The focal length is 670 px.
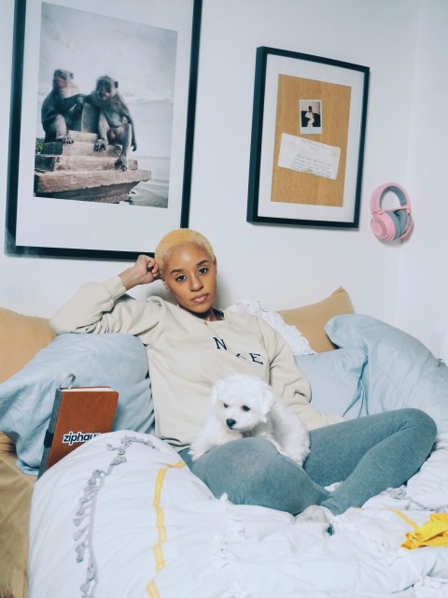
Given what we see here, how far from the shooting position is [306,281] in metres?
2.69

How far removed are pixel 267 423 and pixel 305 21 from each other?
5.31ft

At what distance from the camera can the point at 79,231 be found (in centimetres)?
219

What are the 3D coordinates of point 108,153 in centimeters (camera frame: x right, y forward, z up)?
(-38, 219, 48)

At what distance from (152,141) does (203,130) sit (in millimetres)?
217

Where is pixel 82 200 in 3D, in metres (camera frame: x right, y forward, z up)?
(-0.46, 2.17, 0.32)

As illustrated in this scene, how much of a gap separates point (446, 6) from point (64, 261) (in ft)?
6.05

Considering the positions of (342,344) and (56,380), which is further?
(342,344)

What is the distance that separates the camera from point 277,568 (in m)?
1.10

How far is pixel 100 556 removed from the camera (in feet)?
4.09

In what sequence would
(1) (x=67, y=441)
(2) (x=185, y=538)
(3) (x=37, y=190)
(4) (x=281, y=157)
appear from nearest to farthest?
(2) (x=185, y=538) < (1) (x=67, y=441) < (3) (x=37, y=190) < (4) (x=281, y=157)

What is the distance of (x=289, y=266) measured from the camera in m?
2.64

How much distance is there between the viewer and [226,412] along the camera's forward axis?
65.8 inches

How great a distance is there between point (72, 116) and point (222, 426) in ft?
3.59

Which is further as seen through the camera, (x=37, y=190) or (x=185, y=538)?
(x=37, y=190)

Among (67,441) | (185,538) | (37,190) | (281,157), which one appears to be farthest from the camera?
(281,157)

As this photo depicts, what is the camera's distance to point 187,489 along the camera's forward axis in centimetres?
143

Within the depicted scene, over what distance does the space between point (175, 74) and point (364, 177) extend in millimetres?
955

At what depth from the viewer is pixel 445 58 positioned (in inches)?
107

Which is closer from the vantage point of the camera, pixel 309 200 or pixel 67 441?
pixel 67 441

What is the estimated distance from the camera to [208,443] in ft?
5.73

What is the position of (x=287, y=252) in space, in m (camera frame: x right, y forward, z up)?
(0.25, 2.63, 0.18)

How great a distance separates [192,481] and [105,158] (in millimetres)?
1162
